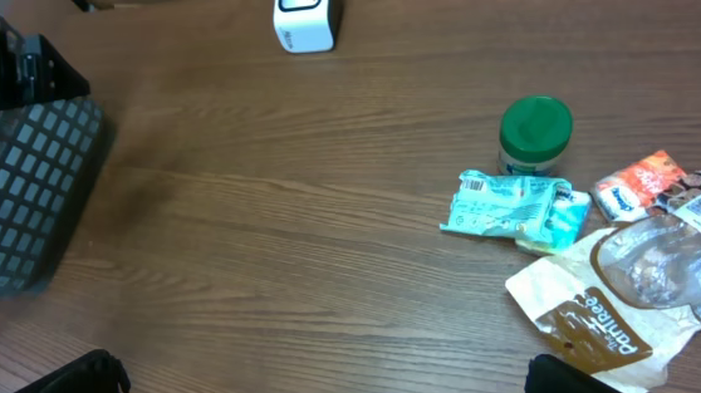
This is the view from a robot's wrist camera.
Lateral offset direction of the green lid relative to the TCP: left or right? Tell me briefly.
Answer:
The green lid? right.
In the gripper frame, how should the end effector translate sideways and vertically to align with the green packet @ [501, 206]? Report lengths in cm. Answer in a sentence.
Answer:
It's 18.0 centimeters to the right and 9.3 centimeters down.
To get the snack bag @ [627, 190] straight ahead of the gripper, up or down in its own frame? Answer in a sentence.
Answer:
In the gripper's frame, pointing straight at the snack bag @ [627, 190] requires the gripper to move down.
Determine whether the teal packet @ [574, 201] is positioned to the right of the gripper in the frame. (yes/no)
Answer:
yes
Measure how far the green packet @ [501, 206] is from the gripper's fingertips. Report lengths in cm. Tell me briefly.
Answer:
Roughly 39.1 centimeters.
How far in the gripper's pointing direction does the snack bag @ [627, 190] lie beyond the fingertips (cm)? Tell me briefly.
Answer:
About 31.4 centimeters.
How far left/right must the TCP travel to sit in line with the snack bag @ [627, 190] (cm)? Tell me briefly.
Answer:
About 29.5 centimeters to the right.
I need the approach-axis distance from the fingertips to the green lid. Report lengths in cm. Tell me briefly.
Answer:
Still 33.7 centimeters.
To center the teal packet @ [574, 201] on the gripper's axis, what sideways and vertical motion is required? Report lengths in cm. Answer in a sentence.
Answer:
The alignment correction needed for the teal packet @ [574, 201] in the tool frame is 24.7 centimeters to the right and 8.0 centimeters down.
